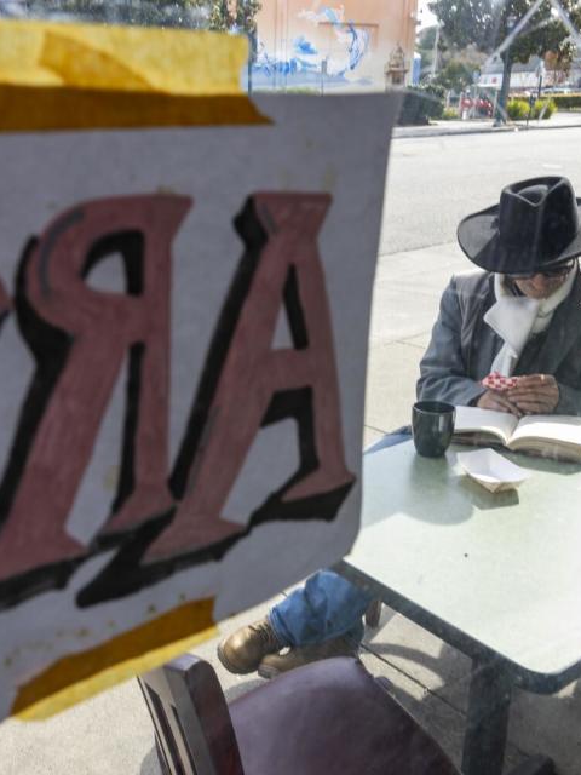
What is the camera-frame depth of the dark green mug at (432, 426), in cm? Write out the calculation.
Edge pixels: (432, 400), (432, 459)
Real size parallel to the image plane ≈ 12.4 cm
Size in pixels = 459 - 400 = 59 px
Focal length ≈ 740 px
Depth = focal length * real size / size in pixels = 740 * 12.4 / 59 = 155.5 cm
